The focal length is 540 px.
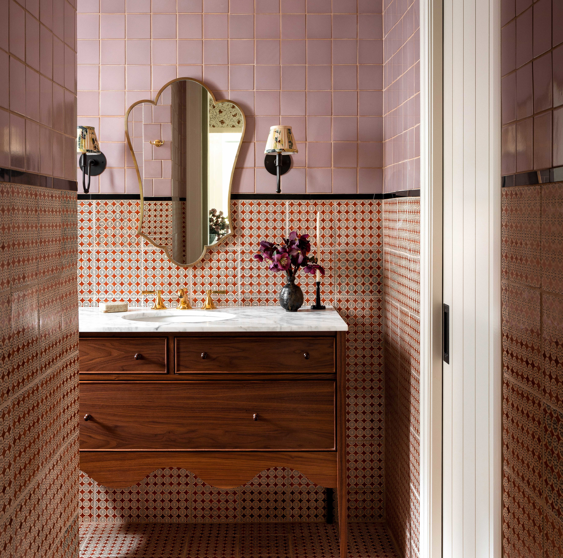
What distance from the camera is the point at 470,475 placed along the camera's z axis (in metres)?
1.51

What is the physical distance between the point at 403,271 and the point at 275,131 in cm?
90

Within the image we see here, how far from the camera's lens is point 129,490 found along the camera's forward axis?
2699mm

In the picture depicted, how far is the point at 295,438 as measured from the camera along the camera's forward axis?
7.22 feet

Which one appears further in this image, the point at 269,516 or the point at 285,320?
the point at 269,516

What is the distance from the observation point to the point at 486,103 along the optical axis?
4.43ft

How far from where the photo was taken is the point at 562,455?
919 millimetres

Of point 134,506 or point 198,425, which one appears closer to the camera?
point 198,425

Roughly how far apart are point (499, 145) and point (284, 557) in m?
1.96

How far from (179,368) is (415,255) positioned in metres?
1.03

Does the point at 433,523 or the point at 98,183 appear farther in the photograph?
the point at 98,183

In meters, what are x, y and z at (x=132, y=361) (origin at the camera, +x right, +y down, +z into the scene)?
(-0.60, 0.33, 2.19)

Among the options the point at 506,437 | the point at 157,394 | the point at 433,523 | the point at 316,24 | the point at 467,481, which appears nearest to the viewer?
the point at 506,437

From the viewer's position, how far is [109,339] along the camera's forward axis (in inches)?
86.1

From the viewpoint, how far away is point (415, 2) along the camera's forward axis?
6.43 ft

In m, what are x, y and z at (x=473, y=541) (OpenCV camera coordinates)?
(0.52, 0.71, 1.47)

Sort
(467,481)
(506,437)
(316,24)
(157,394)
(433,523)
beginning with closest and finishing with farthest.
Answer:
(506,437), (467,481), (433,523), (157,394), (316,24)

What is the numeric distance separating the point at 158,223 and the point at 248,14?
110 cm

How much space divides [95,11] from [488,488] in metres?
2.63

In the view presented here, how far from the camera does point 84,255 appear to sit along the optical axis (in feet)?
8.82

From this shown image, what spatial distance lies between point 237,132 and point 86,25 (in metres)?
0.88

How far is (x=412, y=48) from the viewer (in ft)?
6.61

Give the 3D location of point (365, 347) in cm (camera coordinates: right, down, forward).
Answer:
(42, 34, 271)
